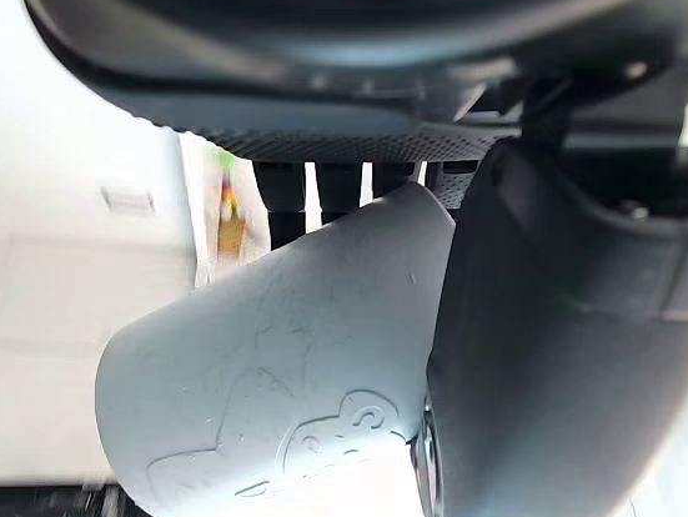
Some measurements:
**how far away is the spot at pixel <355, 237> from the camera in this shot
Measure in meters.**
The depth is 0.090 m.

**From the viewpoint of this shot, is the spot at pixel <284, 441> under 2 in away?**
nope

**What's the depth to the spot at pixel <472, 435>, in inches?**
I'd say 2.3 in.

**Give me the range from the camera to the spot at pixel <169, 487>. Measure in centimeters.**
Somewhere near 8.5 cm.

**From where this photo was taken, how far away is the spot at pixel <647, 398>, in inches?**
Its depth is about 1.8 in.

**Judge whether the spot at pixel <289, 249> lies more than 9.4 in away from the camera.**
nope

